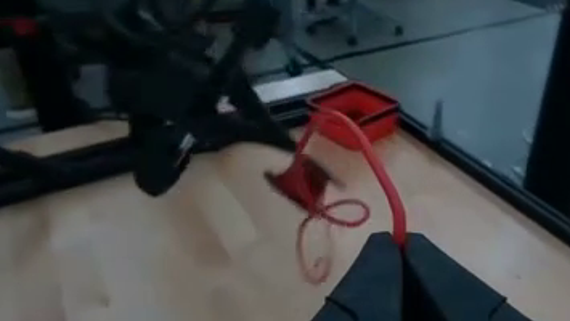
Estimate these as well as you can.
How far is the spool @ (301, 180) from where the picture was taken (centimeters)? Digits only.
44.7
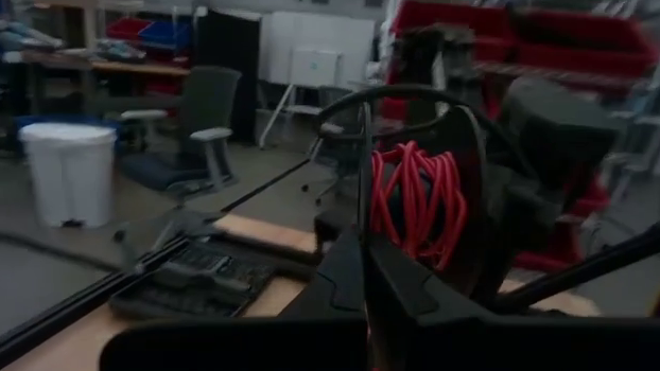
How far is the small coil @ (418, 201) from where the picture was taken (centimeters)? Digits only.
12.5
